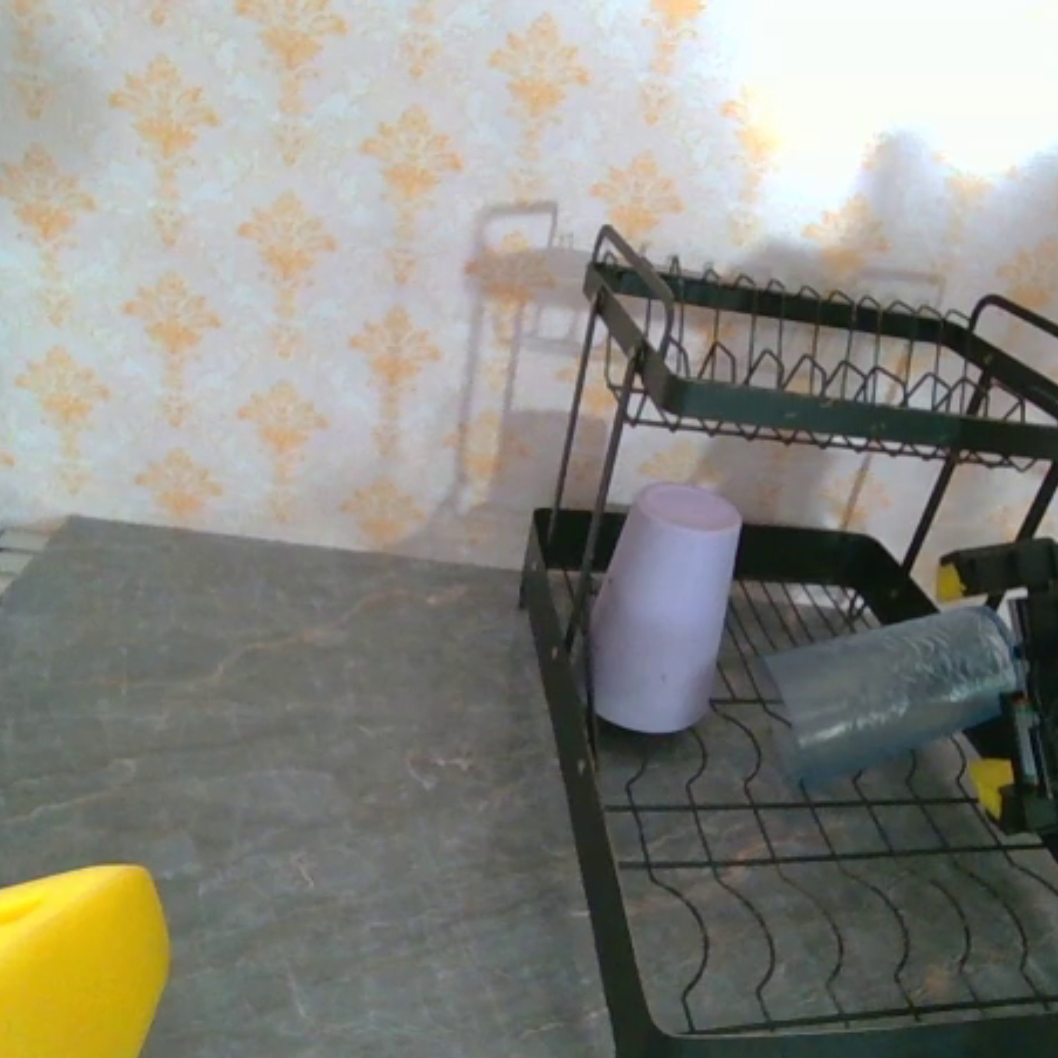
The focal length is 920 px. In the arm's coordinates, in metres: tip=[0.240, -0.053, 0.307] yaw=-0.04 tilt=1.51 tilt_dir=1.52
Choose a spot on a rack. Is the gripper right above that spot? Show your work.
Rack: pixel (588, 785)
Going straight down, the gripper lands: below the picture
Error right in the picture ≈ 0.026 m
Error up in the picture ≈ 0.267 m
Picture right, in the arm's axes = (cos(yaw), sin(yaw)) = (cos(-0.04), sin(-0.04)) = (0.999, -0.040)
Picture up, in the arm's axes = (-sin(yaw), cos(yaw)) = (0.040, 0.999)
Move = error right × picture right + error up × picture up = 0.026 × (0.999, -0.040) + 0.267 × (0.040, 0.999) = (0.037, 0.266) m
Target = tip + move = (0.240, -0.053) + (0.037, 0.266) = (0.277, 0.213) m
Length of the move = √(0.037² + 0.266²) = 0.269 m
Lined up (within 0.02 m)? 0.269 ≥ 0.02, so no
